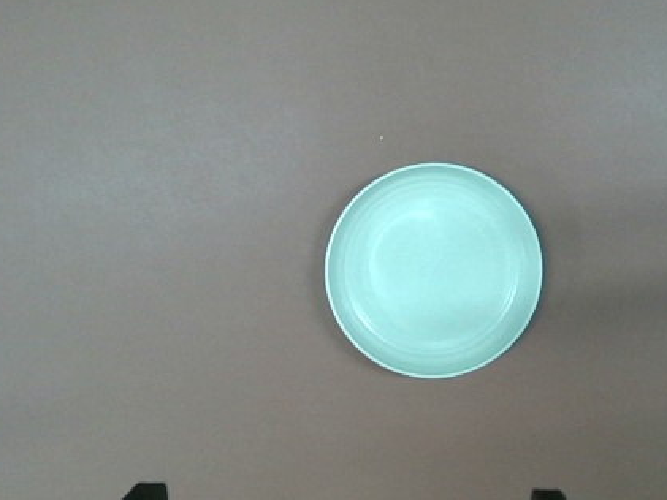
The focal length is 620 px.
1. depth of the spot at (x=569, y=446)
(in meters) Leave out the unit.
0.527
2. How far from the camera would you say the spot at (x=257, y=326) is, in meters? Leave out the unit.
0.556
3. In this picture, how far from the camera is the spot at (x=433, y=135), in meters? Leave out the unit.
0.522
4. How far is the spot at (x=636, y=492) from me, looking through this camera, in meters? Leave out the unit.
0.522
